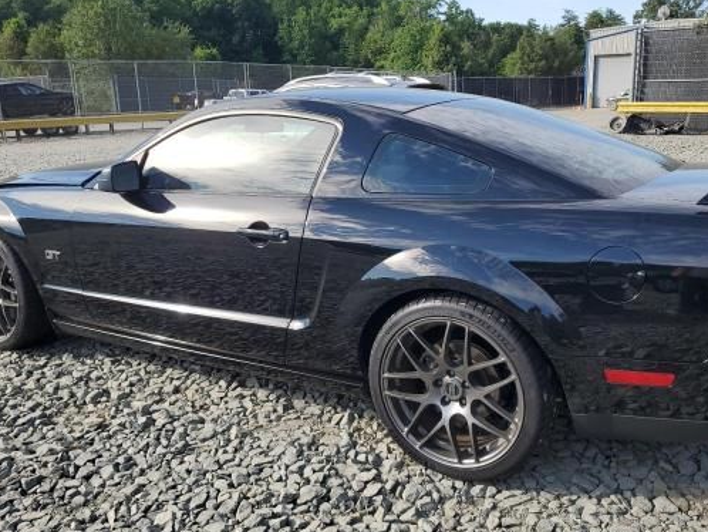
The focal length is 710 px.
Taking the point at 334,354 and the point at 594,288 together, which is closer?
the point at 594,288

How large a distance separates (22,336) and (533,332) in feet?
10.1

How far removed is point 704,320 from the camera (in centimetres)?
231

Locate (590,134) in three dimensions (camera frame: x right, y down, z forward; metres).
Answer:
(1.18, -0.65, 3.51)

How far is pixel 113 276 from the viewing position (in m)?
3.74

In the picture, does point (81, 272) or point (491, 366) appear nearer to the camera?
point (491, 366)

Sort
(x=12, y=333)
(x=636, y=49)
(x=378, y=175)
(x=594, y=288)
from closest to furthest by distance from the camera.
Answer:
(x=594, y=288)
(x=378, y=175)
(x=12, y=333)
(x=636, y=49)

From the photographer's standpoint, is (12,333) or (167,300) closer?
(167,300)

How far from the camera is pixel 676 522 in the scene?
2490 millimetres

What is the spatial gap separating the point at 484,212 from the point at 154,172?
1787mm

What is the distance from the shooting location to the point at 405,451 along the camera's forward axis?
9.72 feet

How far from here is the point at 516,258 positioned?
259 cm

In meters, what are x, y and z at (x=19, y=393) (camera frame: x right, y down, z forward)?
(-1.77, 0.67, 3.80)

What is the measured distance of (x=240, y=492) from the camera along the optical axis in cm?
282

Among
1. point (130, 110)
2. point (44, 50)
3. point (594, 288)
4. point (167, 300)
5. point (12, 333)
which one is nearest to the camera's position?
point (594, 288)

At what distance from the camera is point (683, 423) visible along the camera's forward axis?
2.45m

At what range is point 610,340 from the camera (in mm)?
2442

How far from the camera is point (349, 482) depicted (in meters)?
2.85

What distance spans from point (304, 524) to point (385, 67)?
65.4 metres

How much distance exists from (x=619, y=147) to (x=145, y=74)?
27.2m

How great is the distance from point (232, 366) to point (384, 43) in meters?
75.5

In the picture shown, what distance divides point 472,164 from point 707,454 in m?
1.57

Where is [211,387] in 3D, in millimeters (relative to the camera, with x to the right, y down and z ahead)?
(-756, 645, 3776)
